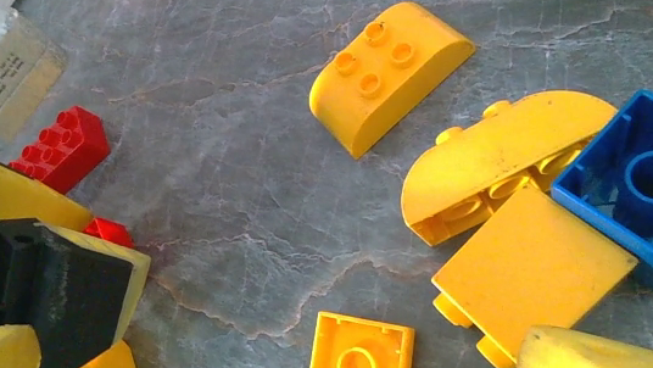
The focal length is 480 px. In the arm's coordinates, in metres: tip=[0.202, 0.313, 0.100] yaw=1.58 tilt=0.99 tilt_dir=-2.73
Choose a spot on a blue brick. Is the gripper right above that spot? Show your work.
Blue brick: pixel (612, 185)
Where the gripper would land: (397, 362)
Gap right in the picture: about 0.067 m
Gap up in the picture: about 0.042 m
Picture right, in the arm's axes = (cos(yaw), sin(yaw)) = (cos(1.58), sin(1.58)) = (-0.009, 1.000)
Picture up, in the arm's axes = (-sin(yaw), cos(yaw)) = (-1.000, -0.009)
Move = gap right * picture right + gap up * picture up = 0.067 * (-0.009, 1.000) + 0.042 * (-1.000, -0.009) = (-0.043, 0.067) m
Goal = tip + move = (0.202, 0.313) + (-0.043, 0.067) = (0.159, 0.380) m
Distance to move = sqrt((-0.043)^2 + 0.067^2) = 0.080 m
Lined up (within 0.02 m)? 0.080 >= 0.02, so no
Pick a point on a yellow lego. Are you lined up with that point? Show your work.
Yellow lego: pixel (407, 51)
Where the gripper would land: (397, 362)
Gap right in the picture: about 0.019 m
Gap up in the picture: about 0.106 m
Picture right, in the arm's axes = (cos(yaw), sin(yaw)) = (cos(1.58), sin(1.58)) = (-0.009, 1.000)
Picture up, in the arm's axes = (-sin(yaw), cos(yaw)) = (-1.000, -0.009)
Move = gap right * picture right + gap up * picture up = 0.019 * (-0.009, 1.000) + 0.106 * (-1.000, -0.009) = (-0.106, 0.018) m
Goal = tip + move = (0.202, 0.313) + (-0.106, 0.018) = (0.096, 0.331) m
Distance to move = sqrt((-0.106)^2 + 0.018^2) = 0.108 m
Lined up (within 0.02 m)? 0.108 >= 0.02, so no
